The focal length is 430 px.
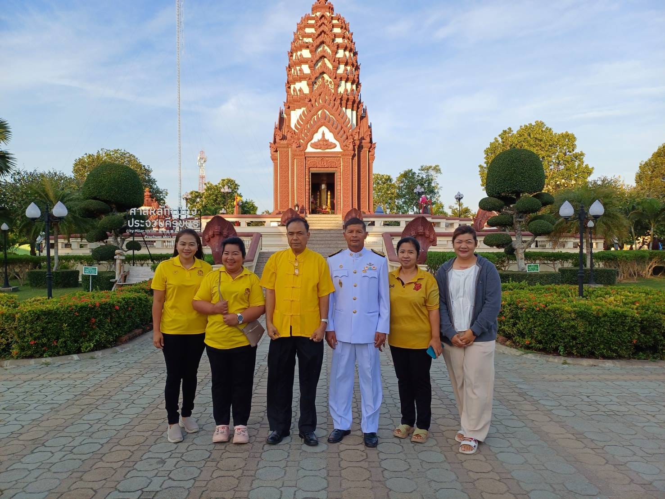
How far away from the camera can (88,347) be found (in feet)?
22.6

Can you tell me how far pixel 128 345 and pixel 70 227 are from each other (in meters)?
11.7

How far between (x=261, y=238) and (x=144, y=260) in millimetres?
4794

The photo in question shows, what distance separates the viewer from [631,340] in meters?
6.21

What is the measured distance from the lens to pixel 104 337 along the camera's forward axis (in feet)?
23.3

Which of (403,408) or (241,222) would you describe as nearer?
(403,408)

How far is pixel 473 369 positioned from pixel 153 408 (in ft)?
10.9

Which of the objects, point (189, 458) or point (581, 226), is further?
point (581, 226)

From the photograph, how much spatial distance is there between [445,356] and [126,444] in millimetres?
2926

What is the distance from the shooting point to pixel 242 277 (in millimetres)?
3793

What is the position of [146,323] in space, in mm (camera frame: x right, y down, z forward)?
(-3793, 1511, 8828)

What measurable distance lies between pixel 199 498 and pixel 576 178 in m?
39.3

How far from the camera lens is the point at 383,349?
7.02m

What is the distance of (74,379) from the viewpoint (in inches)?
224

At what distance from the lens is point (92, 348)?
276 inches

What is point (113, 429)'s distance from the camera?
13.4 feet

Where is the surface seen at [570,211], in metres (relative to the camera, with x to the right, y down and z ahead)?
(5.56, -0.88, 10.11)

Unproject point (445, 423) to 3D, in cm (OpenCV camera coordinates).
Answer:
(111, 170, 424)

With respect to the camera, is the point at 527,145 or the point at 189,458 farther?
the point at 527,145

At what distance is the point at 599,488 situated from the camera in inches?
119

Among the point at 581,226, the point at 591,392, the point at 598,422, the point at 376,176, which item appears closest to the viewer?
the point at 598,422

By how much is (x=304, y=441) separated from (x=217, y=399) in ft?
2.74

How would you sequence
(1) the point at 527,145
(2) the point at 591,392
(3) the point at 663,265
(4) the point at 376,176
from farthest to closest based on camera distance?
(4) the point at 376,176, (1) the point at 527,145, (3) the point at 663,265, (2) the point at 591,392
